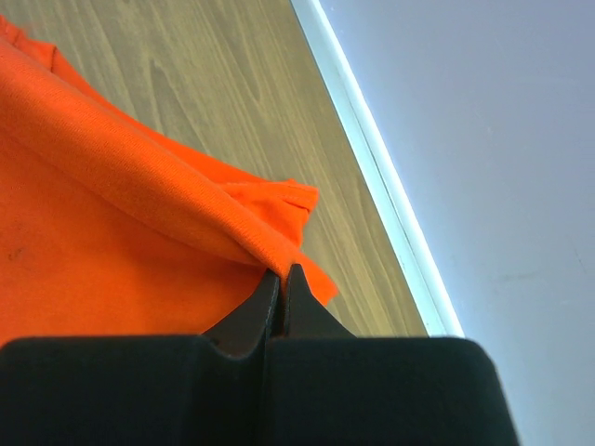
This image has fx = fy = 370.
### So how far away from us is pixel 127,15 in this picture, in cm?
26.2

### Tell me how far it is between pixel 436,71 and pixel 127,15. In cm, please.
23.7

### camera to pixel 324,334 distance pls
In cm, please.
7.8

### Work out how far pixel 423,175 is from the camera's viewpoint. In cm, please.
32.4

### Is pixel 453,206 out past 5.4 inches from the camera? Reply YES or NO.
YES.

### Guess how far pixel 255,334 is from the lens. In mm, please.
80

